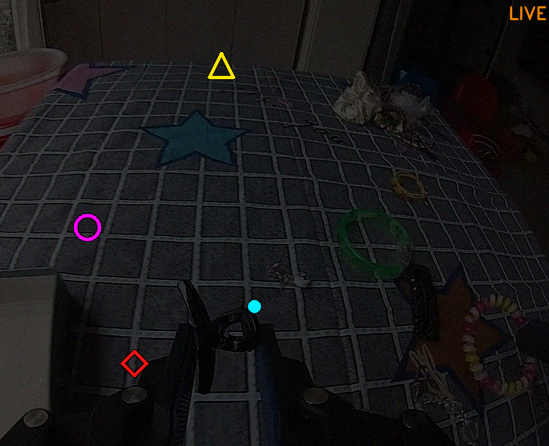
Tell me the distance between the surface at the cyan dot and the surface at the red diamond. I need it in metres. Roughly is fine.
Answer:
0.09 metres
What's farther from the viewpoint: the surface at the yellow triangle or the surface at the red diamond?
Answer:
the surface at the yellow triangle
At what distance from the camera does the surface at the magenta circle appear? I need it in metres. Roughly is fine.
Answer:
0.25 metres
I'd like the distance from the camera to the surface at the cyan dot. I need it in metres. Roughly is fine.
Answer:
0.23 metres
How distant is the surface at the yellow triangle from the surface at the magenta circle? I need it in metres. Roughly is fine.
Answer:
0.45 metres
